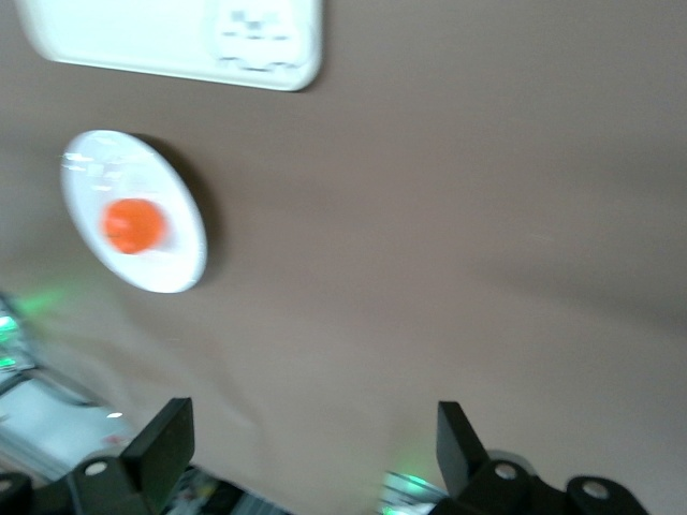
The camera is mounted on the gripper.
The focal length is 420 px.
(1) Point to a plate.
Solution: (171, 264)
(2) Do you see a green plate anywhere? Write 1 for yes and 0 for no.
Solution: 0
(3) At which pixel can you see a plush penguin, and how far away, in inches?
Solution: Not in the image.
